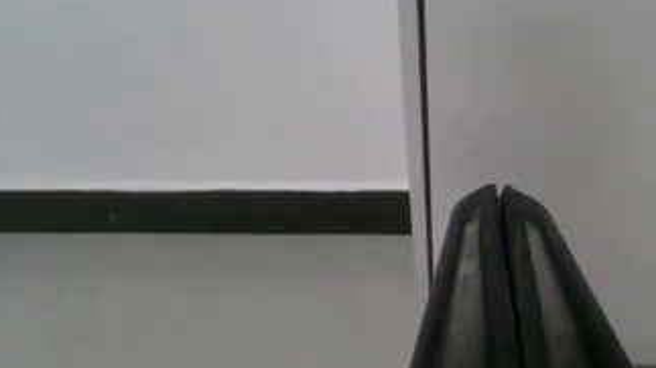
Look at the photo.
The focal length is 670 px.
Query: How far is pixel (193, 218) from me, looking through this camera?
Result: Roughly 0.806m.
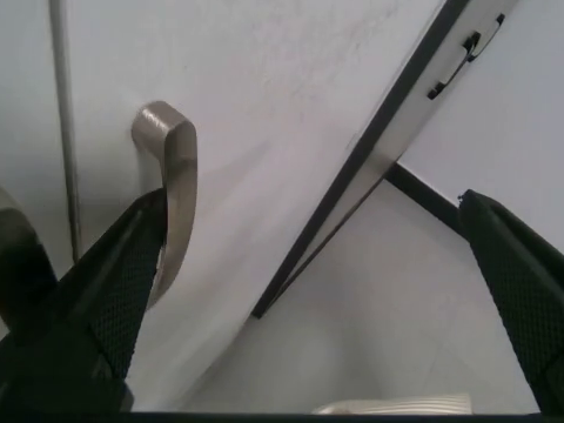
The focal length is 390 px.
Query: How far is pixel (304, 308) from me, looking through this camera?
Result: Roughly 0.899m.
